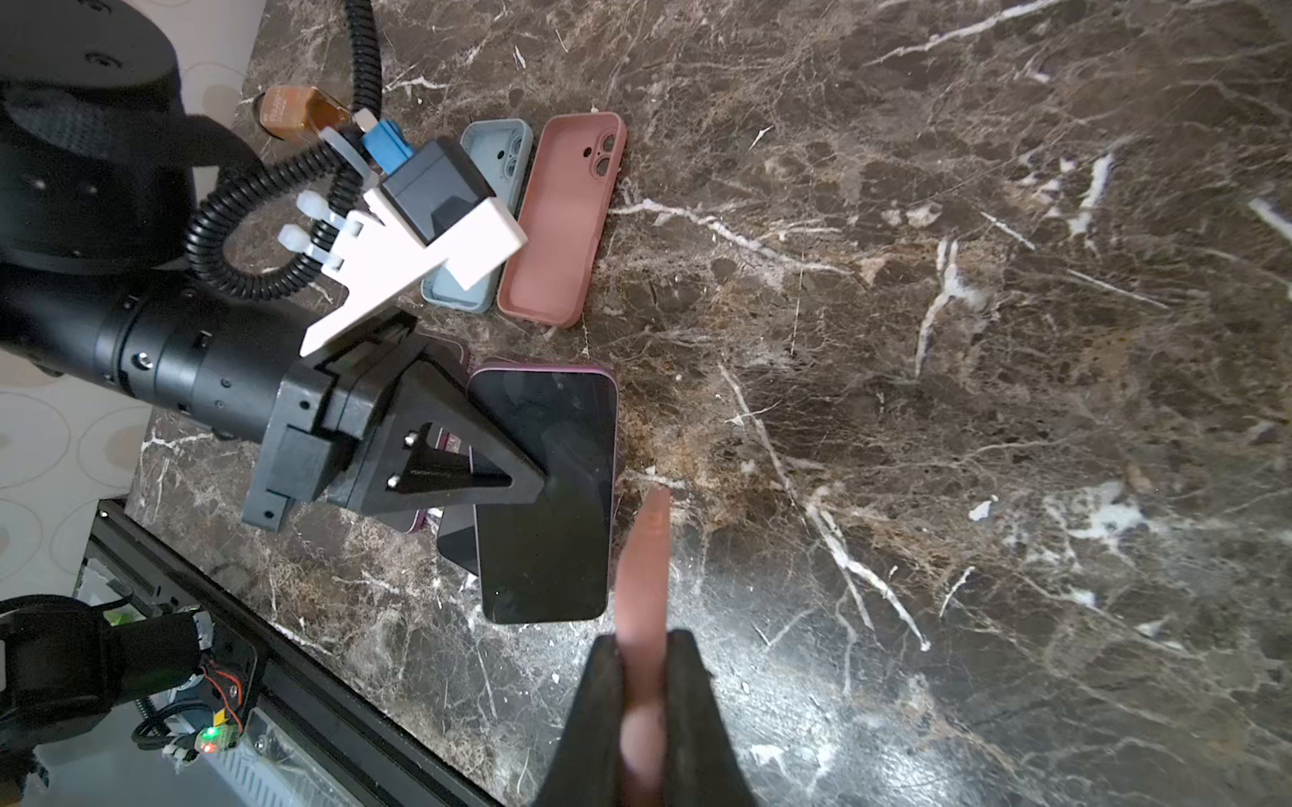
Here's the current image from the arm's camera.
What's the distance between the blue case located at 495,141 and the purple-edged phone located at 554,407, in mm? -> 279mm.
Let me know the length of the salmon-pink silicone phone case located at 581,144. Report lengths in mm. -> 154mm.
